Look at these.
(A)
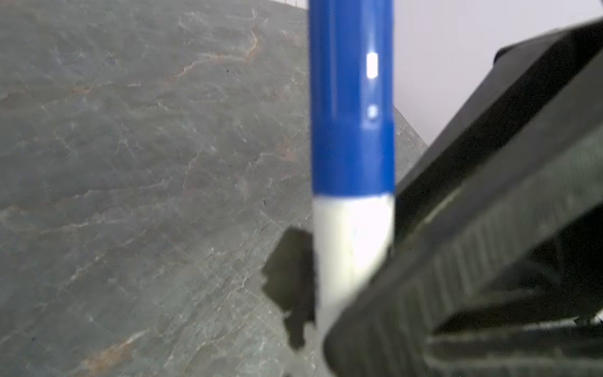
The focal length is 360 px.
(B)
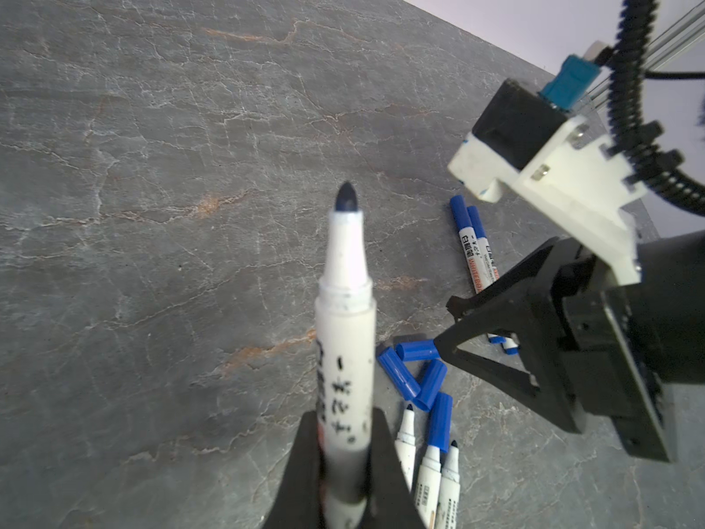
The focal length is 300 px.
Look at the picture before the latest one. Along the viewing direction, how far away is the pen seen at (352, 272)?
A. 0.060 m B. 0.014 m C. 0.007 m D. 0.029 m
A
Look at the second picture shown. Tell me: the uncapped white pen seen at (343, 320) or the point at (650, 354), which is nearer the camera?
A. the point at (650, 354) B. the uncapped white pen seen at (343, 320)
B
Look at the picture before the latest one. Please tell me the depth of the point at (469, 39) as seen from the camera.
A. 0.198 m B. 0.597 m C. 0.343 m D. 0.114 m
B
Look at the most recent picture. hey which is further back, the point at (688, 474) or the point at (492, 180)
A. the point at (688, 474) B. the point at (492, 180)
A
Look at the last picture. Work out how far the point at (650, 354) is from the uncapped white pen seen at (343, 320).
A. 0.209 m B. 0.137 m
B
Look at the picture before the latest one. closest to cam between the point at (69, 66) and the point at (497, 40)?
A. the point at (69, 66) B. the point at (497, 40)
A
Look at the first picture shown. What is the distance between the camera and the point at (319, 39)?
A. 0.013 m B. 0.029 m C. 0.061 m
C
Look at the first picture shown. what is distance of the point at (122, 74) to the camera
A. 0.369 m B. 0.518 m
A
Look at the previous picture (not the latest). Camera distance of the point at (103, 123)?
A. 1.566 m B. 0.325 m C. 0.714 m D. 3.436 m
B
